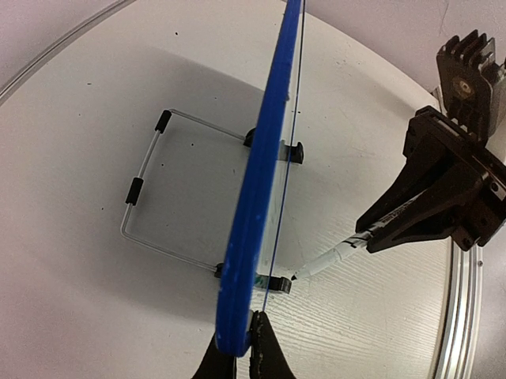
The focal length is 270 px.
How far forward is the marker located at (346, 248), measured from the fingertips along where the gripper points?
about 59 millimeters
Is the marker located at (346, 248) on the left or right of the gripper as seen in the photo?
right
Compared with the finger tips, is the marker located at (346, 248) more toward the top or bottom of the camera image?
top
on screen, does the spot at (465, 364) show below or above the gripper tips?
below
